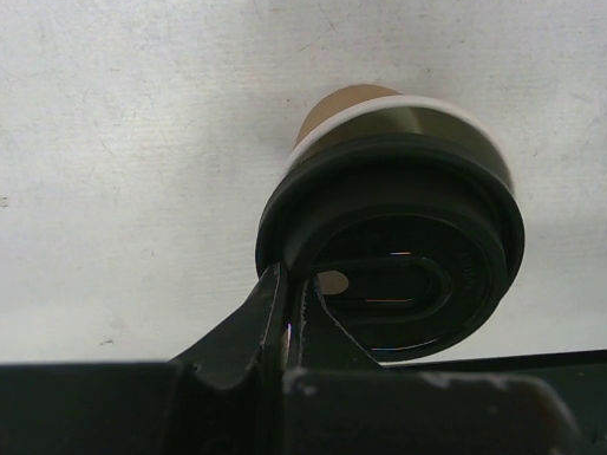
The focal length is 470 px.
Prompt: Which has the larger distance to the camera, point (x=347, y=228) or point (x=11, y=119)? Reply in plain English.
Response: Point (x=11, y=119) lies farther out.

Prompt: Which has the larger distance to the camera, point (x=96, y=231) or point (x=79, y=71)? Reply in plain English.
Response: Point (x=96, y=231) lies farther out.

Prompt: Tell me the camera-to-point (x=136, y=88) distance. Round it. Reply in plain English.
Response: Roughly 0.23 metres from the viewpoint.

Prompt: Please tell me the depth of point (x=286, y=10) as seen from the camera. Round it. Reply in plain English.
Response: Roughly 0.21 metres.

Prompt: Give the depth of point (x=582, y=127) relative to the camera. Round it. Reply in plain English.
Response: I'd estimate 0.24 metres.

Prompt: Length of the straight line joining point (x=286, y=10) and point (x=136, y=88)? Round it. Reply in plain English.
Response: Straight line: 0.08 metres.

